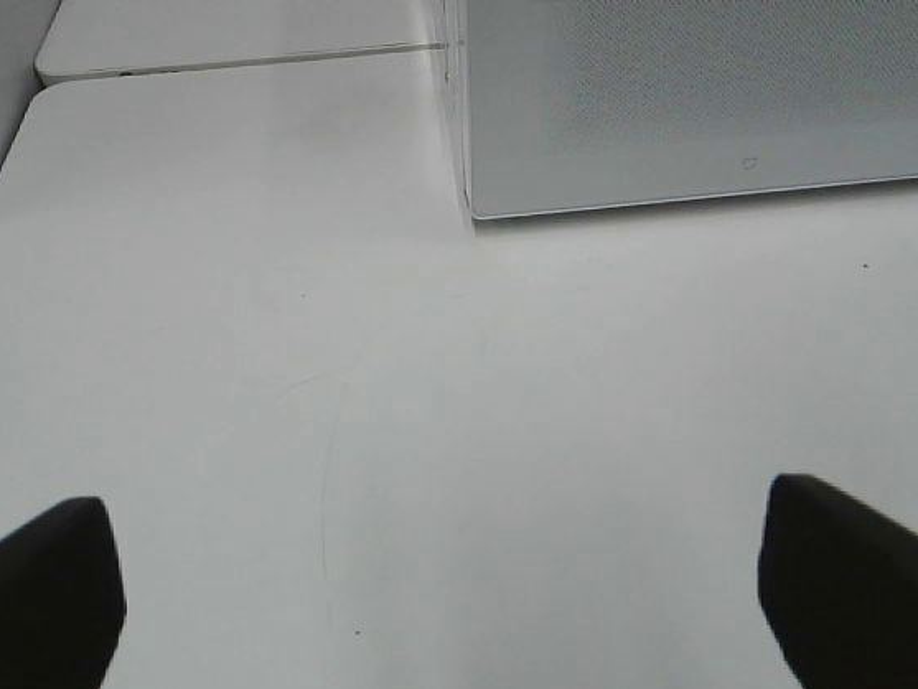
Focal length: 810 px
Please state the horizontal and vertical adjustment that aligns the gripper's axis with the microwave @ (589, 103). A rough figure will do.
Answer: That's 90 millimeters right and 44 millimeters up.
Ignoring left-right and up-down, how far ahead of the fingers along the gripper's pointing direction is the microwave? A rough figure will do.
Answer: 388 millimeters more.
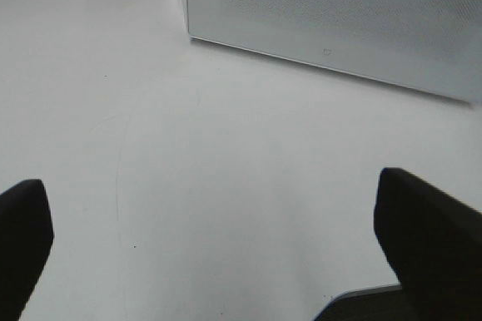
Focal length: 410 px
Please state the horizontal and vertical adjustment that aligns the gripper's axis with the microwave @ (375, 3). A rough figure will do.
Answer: That's 159 millimeters right and 27 millimeters up.
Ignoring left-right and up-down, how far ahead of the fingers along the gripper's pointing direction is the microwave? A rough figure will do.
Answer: 303 millimeters more.
